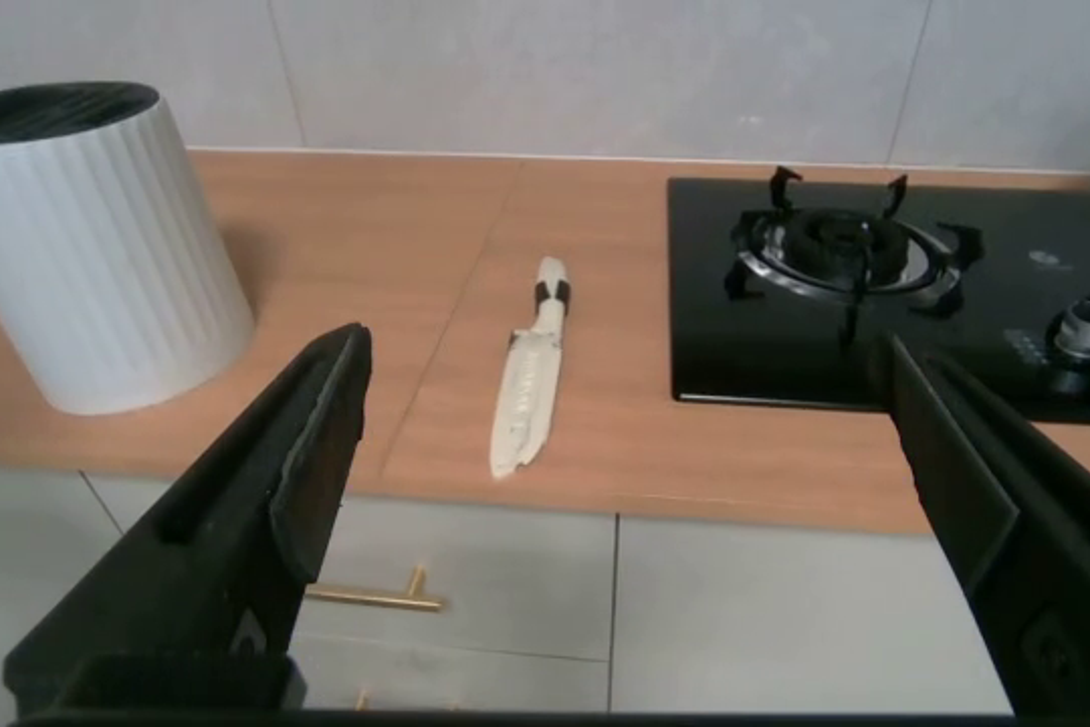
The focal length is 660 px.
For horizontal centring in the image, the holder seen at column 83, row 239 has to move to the right.
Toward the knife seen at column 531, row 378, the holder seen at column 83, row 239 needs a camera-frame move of 280 mm right, 89 mm down and 36 mm forward.
